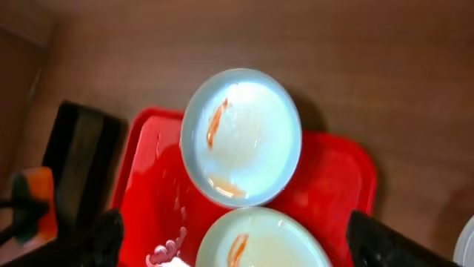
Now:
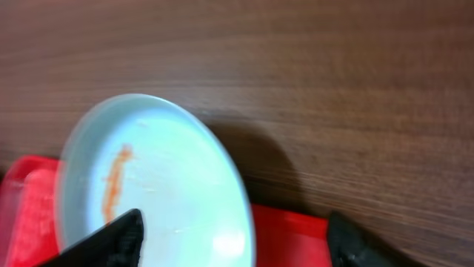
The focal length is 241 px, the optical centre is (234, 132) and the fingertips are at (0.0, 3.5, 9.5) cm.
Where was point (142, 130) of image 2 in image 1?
[236, 92]
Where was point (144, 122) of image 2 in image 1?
[237, 87]
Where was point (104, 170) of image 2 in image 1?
[211, 113]
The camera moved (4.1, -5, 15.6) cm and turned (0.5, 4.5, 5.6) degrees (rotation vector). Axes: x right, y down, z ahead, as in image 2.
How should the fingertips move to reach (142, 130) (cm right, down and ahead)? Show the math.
Same point in image 1: (236, 92)
Lens distortion: small
Corrected for the turn = (236, 92) rotated by (-0.5, -4.5, -5.6) degrees = (213, 95)
Parallax in x = 213 − 142 = 71 px
Pixels from centre = 213 − 234 = -21 px
Depth = (focal length × move right − pixels from centre × move ahead) ÷ parallax = (241 × 4.1 − (-21) × 15.6) ÷ 71 = (988.1 − (-327.6)) ÷ 71 = 1315.7 ÷ 71 = 18.5 cm
Right of the camera = (x − centre x) × depth ÷ focal length = (142 − 234) × 18.5 ÷ 241 = -7.1 cm
Down from the camera = (y − centre y) × depth ÷ focal length = (130 − 132) × 18.5 ÷ 241 = -0.2 cm
From the fingertips = (right, down, depth) − fingertips = (-7.1, -0.2, 18.5) − (0.0, 3.5, 9.5) = (-7.1, -3.7, 9.0) cm
If I closed now, would that point be between the fingertips? no
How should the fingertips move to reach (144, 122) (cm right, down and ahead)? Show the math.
Same point in image 1: (237, 87)
Lens distortion: small
Corrected for the turn = (237, 87) rotated by (-0.5, -4.5, -5.6) degrees = (214, 90)
Parallax in x = 214 − 144 = 70 px
Pixels from centre = 214 − 234 = -20 px
Depth = (focal length × move right − pixels from centre × move ahead) ÷ parallax = (241 × 4.1 − (-20) × 15.6) ÷ 70 = (988.1 − (-312)) ÷ 70 = 1300.1 ÷ 70 = 18.6 cm
Right of the camera = (x − centre x) × depth ÷ focal length = (144 − 234) × 18.6 ÷ 241 = -6.9 cm
Down from the camera = (y − centre y) × depth ÷ focal length = (122 − 132) × 18.6 ÷ 241 = -0.8 cm
From the fingertips = (right, down, depth) − fingertips = (-6.9, -0.8, 18.6) − (0.0, 3.5, 9.5) = (-6.9, -4.3, 9.1) cm
If I closed now, would that point be between the fingertips? no
